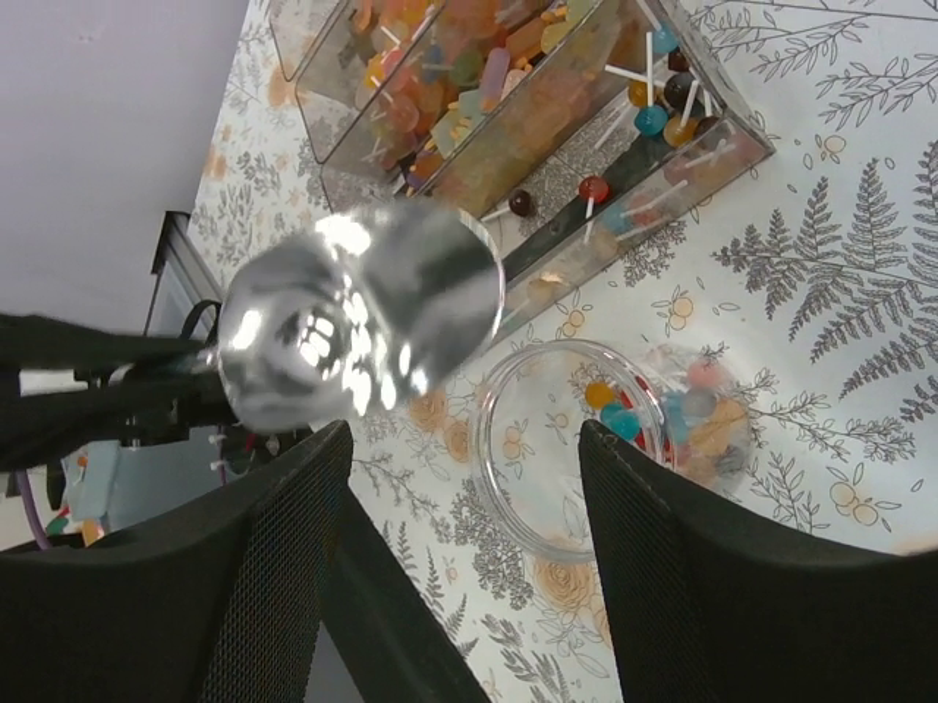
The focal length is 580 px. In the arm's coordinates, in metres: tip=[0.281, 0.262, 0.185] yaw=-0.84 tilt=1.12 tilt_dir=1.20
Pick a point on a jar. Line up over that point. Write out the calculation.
Jar: pixel (676, 403)
Spot straight below the gripper: (693, 414)
Gap right in the image ≈ -0.009 m
Gap up in the image ≈ 0.004 m
Image right, in the arm's axes = (cos(yaw), sin(yaw)) = (cos(-0.84), sin(-0.84)) = (0.667, -0.745)
Image up, in the arm's axes = (-sin(yaw), cos(yaw)) = (0.745, 0.667)
Move = gap right × image right + gap up × image up = -0.009 × (0.667, -0.745) + 0.004 × (0.745, 0.667) = (-0.003, 0.009) m
Target = tip + move = (0.281, 0.262) + (-0.003, 0.009) = (0.278, 0.271) m
Distance to move = √((-0.003)² + 0.009²) = 0.009 m
Lined up already (within 0.02 m)? 0.009 < 0.02, so yes
